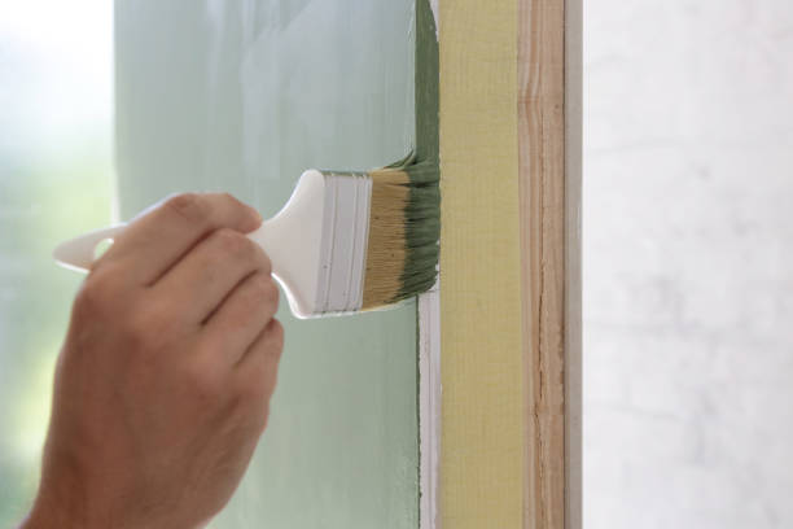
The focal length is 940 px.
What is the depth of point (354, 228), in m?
0.41
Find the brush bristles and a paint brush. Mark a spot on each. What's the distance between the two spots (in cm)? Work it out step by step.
Brush bristles: at (402, 234), depth ≈ 43.4 cm
Paint brush: at (338, 239), depth ≈ 40.6 cm
Gap in the image plane ≈ 2.8 cm
Depth gap = 43.4 − 40.6 = 2.8 cm
Distance = √(gap in the image plane² + depth gap²) = √(2.8² + 2.8²) = 4.0 cm
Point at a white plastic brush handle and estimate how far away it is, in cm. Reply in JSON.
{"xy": [274, 237], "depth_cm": 39.4}
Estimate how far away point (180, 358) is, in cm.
33.6
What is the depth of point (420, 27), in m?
0.42
